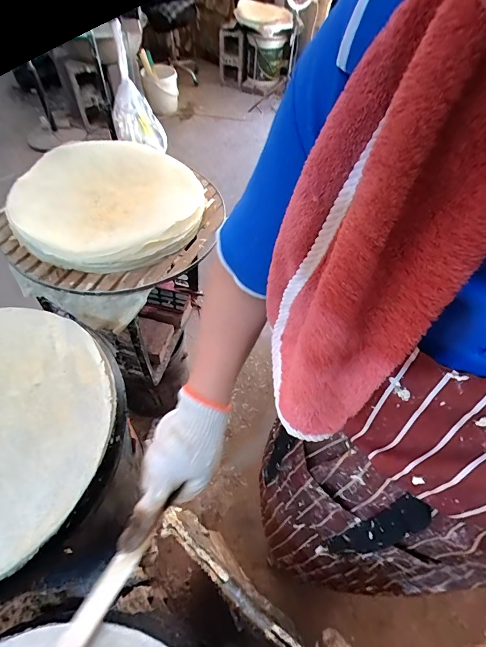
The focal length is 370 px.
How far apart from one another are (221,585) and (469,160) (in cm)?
53.1

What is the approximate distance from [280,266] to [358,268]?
10.2cm

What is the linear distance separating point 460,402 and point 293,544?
0.564m

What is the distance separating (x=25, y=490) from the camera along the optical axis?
1.402 ft

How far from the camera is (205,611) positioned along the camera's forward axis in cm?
104.2

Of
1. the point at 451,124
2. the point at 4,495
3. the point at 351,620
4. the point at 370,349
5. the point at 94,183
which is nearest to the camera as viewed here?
the point at 451,124

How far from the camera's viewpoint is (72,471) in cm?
44.5

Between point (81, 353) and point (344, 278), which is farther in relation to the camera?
point (81, 353)

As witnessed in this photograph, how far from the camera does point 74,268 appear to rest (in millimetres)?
688

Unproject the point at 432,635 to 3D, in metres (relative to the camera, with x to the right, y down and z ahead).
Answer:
(0.543, 0.898, 1.055)

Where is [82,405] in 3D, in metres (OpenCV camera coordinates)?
(-0.217, 0.111, 0.497)

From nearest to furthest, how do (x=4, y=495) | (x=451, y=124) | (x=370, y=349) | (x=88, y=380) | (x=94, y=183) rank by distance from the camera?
(x=451, y=124) < (x=370, y=349) < (x=4, y=495) < (x=88, y=380) < (x=94, y=183)

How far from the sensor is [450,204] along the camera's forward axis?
16.8cm

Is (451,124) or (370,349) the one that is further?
(370,349)

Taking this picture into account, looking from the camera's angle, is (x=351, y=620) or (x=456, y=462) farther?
(x=351, y=620)

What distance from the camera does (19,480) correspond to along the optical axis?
43.3 cm

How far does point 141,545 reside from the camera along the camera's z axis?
1.251ft

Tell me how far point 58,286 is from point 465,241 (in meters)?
0.678

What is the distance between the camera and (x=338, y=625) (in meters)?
1.051

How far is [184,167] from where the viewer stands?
2.906 ft

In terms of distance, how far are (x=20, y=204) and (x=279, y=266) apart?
26.14 inches

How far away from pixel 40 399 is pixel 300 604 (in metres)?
1.018

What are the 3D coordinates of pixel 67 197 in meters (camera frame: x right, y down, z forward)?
(-0.362, -0.260, 0.757)
